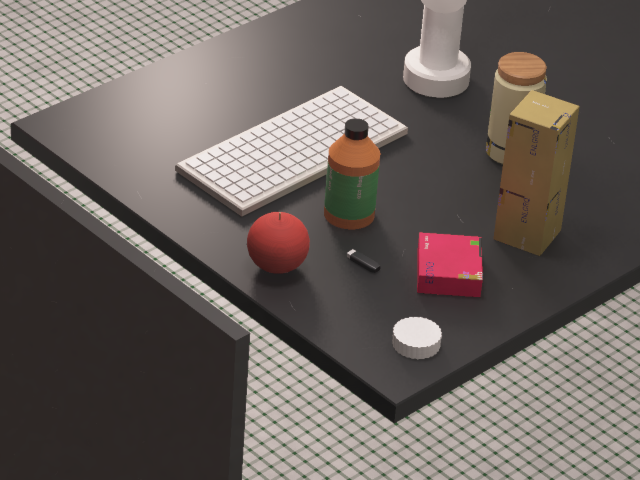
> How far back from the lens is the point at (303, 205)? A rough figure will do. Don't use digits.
ten feet
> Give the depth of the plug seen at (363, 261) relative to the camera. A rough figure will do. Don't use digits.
ten feet
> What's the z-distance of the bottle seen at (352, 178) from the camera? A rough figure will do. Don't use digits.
ten feet
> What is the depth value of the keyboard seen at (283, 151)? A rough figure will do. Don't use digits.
eleven feet
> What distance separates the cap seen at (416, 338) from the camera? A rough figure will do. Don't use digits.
ten feet
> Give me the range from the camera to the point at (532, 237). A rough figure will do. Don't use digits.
ten feet
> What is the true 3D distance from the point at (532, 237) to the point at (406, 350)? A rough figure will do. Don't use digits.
one foot
